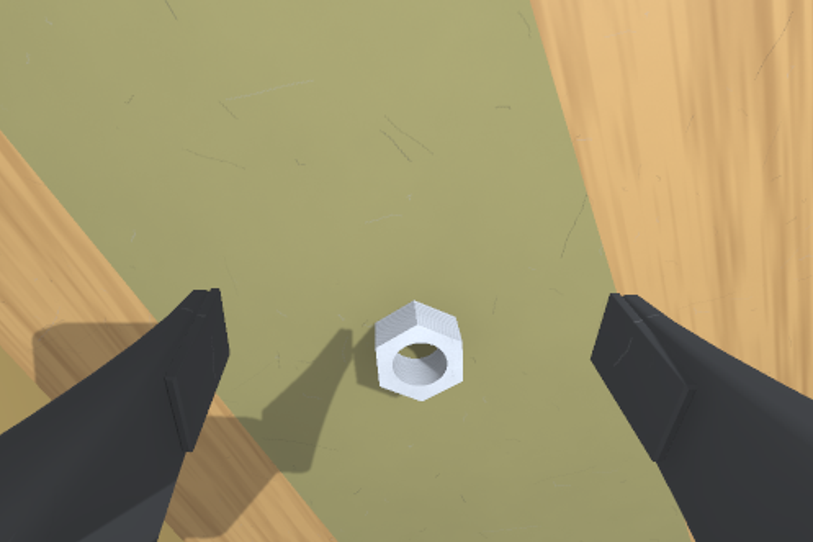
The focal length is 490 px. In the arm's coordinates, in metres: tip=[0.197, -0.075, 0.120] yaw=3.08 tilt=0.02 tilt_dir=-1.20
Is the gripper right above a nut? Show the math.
Nut: at (424, 369)
Where the gripper would land: (391, 170)
Error right in the picture ~ 0.019 m
Error up in the picture ~ -0.096 m
Picture right, in the arm's axes = (cos(yaw), sin(yaw)) = (cos(3.08), sin(3.08)) = (-0.998, 0.062)
Picture up, in the arm's axes = (-sin(yaw), cos(yaw)) = (-0.062, -0.998)
Move = error right * picture right + error up * picture up = 0.019 * (-0.998, 0.062) + (-0.096) * (-0.062, -0.998) = (-0.013, 0.097) m
New position = tip + move = (0.197, -0.075) + (-0.013, 0.097) = (0.184, 0.022) m
Distance to move = sqrt((-0.013)**2 + 0.097**2) = 0.098 m
Lined up (within 0.02 m)? 0.098 >= 0.02, so no
